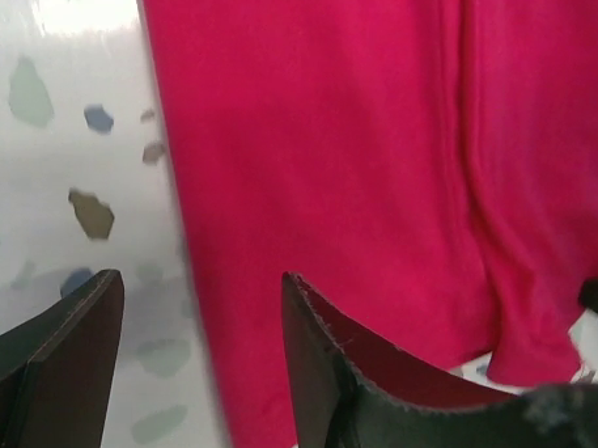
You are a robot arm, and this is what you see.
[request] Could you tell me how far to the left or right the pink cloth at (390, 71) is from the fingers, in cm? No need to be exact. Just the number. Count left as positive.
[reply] -7
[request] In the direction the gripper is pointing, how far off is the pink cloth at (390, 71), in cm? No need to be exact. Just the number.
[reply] 8
